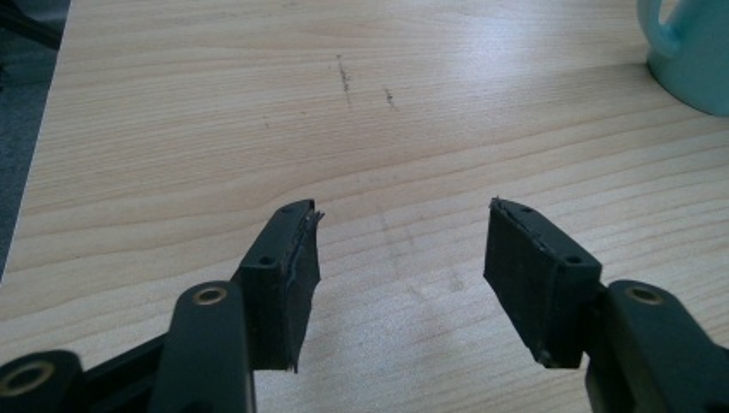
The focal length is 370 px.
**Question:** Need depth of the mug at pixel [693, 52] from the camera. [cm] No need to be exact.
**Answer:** 18 cm

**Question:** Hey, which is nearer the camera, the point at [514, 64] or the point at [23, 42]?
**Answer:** the point at [514, 64]

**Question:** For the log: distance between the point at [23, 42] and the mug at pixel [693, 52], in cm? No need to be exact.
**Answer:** 165 cm

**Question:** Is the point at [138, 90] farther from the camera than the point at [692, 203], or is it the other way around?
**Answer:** the point at [138, 90]

